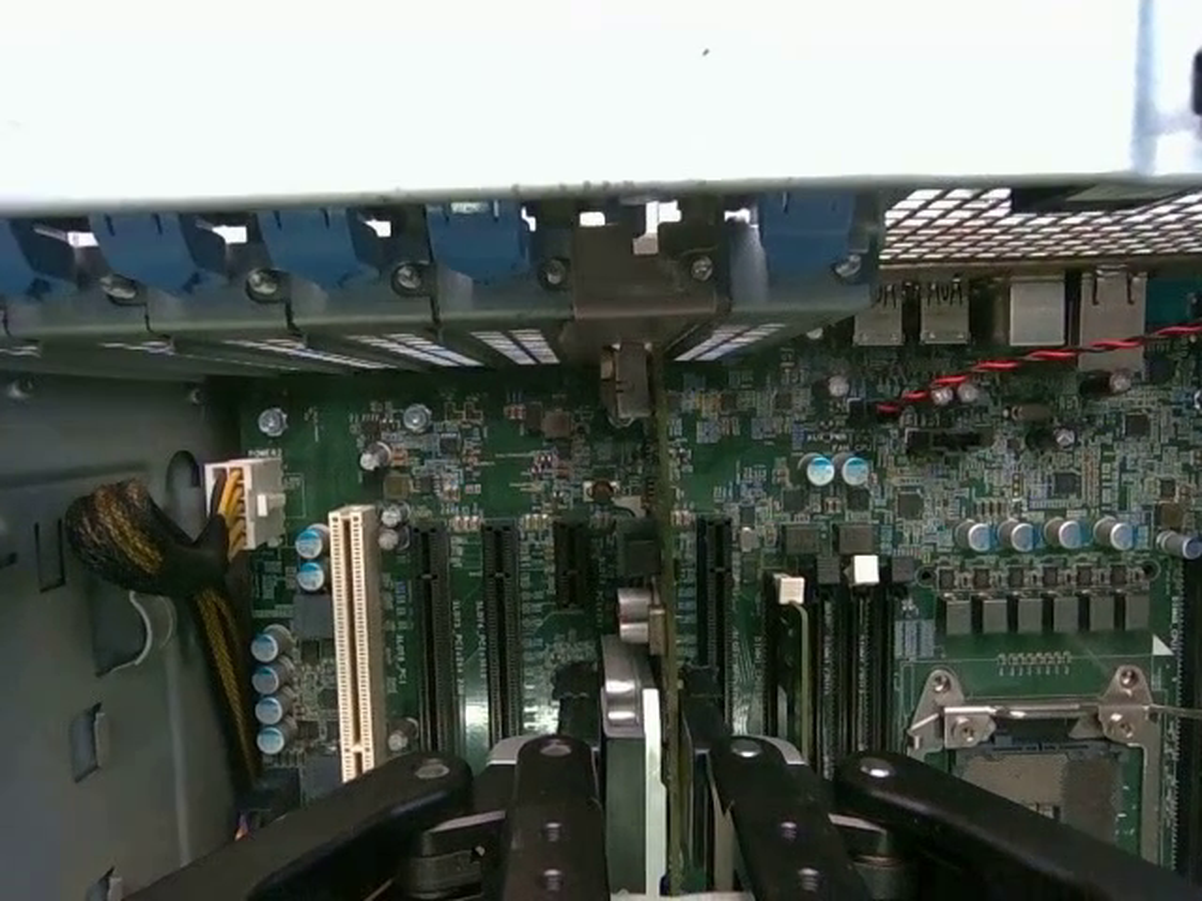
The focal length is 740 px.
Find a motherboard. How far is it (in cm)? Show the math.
Pixel: (936, 577)
Edge pixels: (285, 523), (1184, 594)
Span in pixels = √((1184 - 285)² + (594 - 523)²) = 902 px
True span ≈ 26.4 cm
Depth = focal length × true span / span in pixels = 740 × 26.4 / 902 = 21.7 cm
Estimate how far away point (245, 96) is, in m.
0.060
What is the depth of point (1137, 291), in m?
0.182
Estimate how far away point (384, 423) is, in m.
0.211
